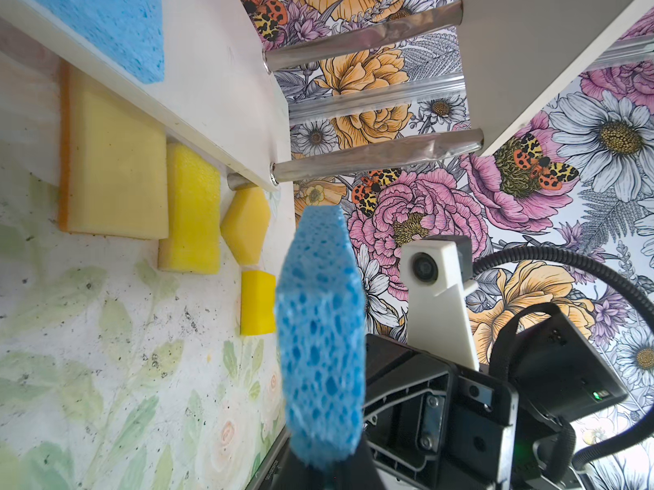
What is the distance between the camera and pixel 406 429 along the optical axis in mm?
165

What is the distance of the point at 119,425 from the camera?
0.205 metres

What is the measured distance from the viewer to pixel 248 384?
0.396m

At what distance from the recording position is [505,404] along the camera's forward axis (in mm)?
157

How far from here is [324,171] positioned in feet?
1.195

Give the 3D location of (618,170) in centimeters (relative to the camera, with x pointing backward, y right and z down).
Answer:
(-66.9, 71.8, -17.3)

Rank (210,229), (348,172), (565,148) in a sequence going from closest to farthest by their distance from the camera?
(210,229), (348,172), (565,148)

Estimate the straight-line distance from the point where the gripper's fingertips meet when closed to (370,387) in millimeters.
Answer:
63

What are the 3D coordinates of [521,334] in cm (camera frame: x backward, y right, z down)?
(-22.7, 15.9, 6.8)

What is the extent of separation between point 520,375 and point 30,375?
0.315 m

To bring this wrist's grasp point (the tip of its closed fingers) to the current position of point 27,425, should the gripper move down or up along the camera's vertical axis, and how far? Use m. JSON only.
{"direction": "down", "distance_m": 0.043}

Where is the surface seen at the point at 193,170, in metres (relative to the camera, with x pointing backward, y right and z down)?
(-0.277, -0.135, -0.070)

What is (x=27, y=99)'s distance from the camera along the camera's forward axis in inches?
6.36

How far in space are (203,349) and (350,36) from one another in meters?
0.415

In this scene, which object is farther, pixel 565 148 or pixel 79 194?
pixel 565 148

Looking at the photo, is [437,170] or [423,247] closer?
[423,247]

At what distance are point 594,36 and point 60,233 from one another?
1.129 ft

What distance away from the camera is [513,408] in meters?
0.158

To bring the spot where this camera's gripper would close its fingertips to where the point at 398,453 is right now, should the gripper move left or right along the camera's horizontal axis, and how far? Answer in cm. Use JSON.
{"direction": "right", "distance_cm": 4.0}

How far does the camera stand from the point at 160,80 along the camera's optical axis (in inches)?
6.40

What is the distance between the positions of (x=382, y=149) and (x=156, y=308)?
29.5cm

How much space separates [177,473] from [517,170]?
86.5 cm

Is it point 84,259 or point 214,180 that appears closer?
point 84,259

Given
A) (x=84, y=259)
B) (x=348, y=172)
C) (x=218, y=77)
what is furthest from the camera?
(x=348, y=172)

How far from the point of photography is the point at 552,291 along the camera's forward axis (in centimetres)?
67.2

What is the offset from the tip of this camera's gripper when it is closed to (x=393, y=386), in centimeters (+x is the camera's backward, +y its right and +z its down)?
(-5.5, 3.6, 2.3)

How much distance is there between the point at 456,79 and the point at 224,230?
735 mm
